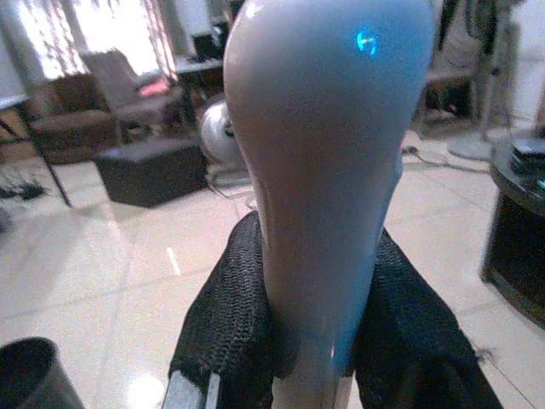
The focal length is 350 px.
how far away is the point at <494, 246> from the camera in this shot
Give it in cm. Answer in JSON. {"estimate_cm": 103.2}
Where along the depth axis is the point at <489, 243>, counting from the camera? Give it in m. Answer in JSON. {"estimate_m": 1.054}
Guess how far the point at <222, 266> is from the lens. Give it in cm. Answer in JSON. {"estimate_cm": 6.8}
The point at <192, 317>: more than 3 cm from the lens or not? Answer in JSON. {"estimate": true}
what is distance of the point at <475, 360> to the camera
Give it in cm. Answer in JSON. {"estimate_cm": 5.8}
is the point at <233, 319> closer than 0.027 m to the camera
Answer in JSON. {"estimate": false}
